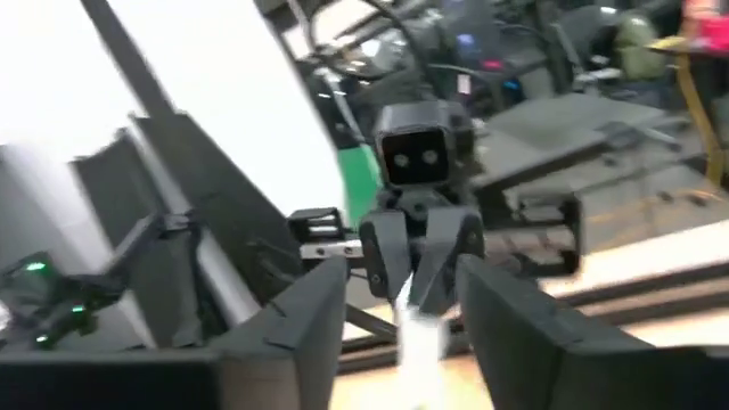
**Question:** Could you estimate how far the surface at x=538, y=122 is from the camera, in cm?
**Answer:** Approx. 114 centimeters.

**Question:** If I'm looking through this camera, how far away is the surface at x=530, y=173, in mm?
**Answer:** Approx. 856 millimeters.

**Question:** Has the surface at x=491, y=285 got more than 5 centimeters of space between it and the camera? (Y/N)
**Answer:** Y.

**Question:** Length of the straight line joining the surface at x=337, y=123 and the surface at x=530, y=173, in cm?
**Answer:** Approx. 320 centimeters.

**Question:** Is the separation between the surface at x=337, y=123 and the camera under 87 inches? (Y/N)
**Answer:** N.

